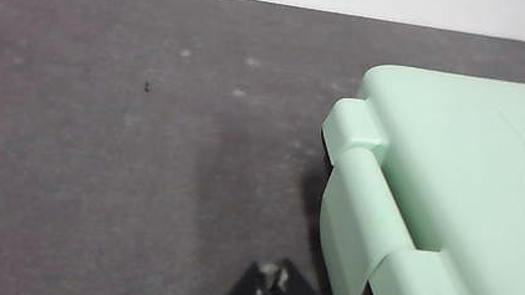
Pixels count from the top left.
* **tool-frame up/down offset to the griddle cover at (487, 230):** down by 3.6 centimetres
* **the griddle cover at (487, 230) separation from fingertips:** 11.9 centimetres
